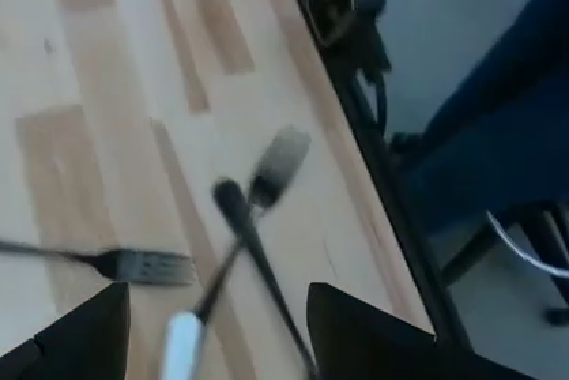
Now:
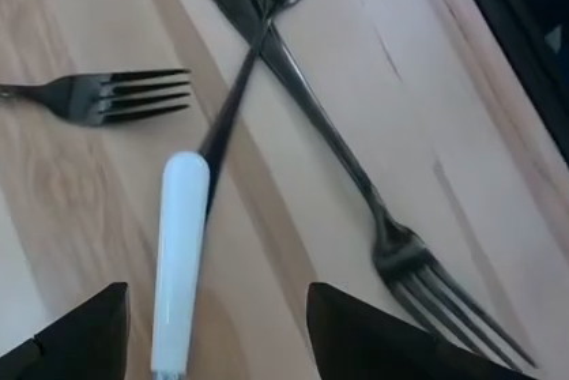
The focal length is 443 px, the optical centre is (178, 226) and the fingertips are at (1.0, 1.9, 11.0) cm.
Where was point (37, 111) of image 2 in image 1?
[90, 271]
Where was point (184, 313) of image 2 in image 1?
out of view
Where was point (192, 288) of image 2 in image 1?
out of view
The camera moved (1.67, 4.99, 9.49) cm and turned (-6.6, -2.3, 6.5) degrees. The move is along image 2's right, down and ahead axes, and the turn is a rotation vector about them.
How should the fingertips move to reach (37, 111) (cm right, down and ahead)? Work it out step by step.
Match in image 1: (90, 271)
Lens distortion: small
Corrected for the turn = (90, 271) rotated by (6.6, 2.3, -6.5) degrees = (112, 228)
Shift in y = 228 − 111 = 117 px
Pixels from centre = 228 − 226 = 2 px
Depth = (focal length × move down − pixels from centre × move ahead) ÷ shift = (443 × 4.99 − 2 × 9.49) ÷ 117 = (2210.57 − 18.98) ÷ 117 = 2191.59 ÷ 117 = 18.7 cm
Right of the camera = (x − centre x) × depth ÷ focal length = (37 − 178) × 18.7 ÷ 443 = -6.0 cm
Down from the camera = (y − centre y) × depth ÷ focal length = (111 − 226) × 18.7 ÷ 443 = -4.9 cm
Offset = (right, down, depth) − fingertips = (-6.0, -4.9, 18.7) − (1.0, 1.9, 11.0) = (-7.0, -6.8, 7.7) cm
Between the fingers? no
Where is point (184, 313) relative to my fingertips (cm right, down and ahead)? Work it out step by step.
Match in image 1: out of view, so can't triangulate
Estimated depth ≈ 16.9 cm
Right of the camera = (x − centre x) × depth ÷ focal length = (184 − 178) × 16.9 ÷ 443 = 0.2 cm
Down from the camera = (y − centre y) × depth ÷ focal length = (313 − 226) × 16.9 ÷ 443 = 3.3 cm
Offset = (right, down, depth) − fingertips = (0.2, 3.3, 16.9) − (1.0, 1.9, 11.0) = (-0.8, 1.4, 5.9) cm
Between the fingers? no
